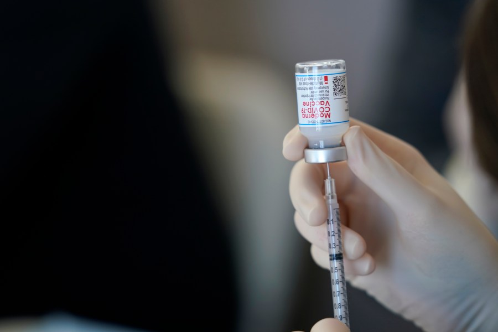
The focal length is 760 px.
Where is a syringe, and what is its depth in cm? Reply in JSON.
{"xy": [336, 252], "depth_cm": 36.1}
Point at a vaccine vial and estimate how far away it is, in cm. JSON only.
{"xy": [322, 101], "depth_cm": 33.5}
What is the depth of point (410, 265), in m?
0.41
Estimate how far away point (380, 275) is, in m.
0.42
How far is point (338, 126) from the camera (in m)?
0.34
